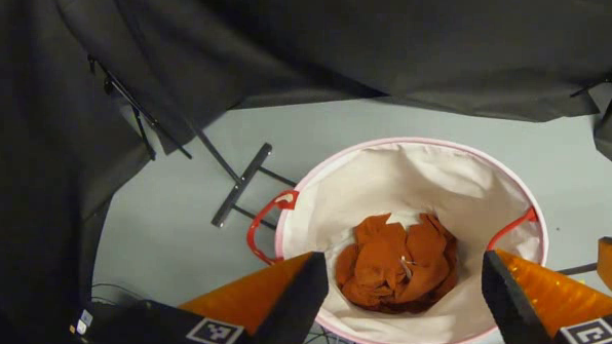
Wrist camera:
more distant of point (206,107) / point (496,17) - point (206,107)
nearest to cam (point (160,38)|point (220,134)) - point (160,38)
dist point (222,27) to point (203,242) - 74.4 cm
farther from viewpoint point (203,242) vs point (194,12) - point (203,242)
